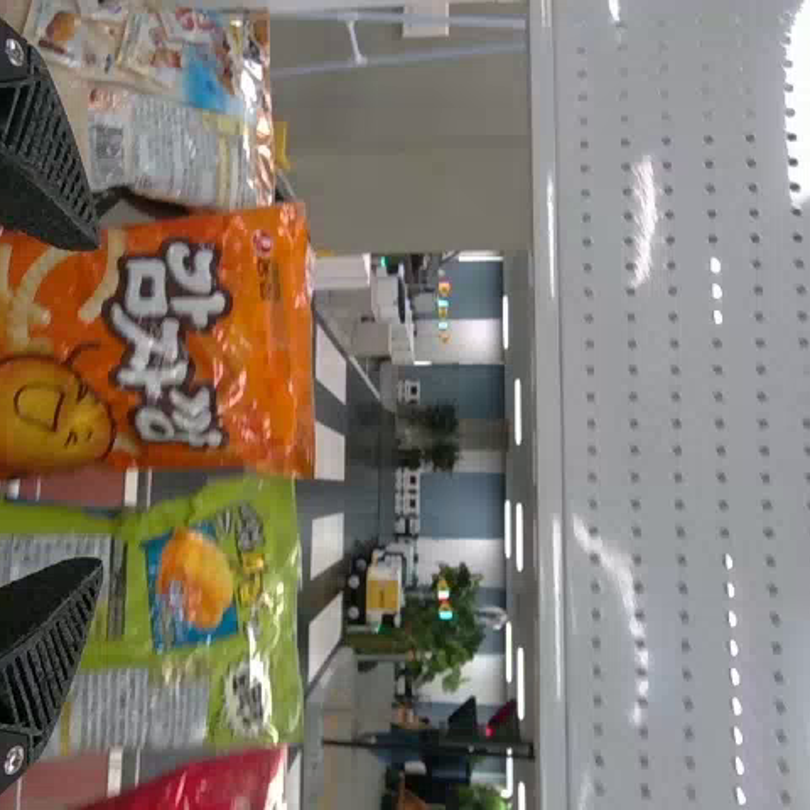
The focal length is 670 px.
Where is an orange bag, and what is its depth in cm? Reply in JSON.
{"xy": [154, 350], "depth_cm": 37.3}
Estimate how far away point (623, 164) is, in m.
0.413
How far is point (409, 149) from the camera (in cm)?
172.1
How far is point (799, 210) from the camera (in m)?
0.401
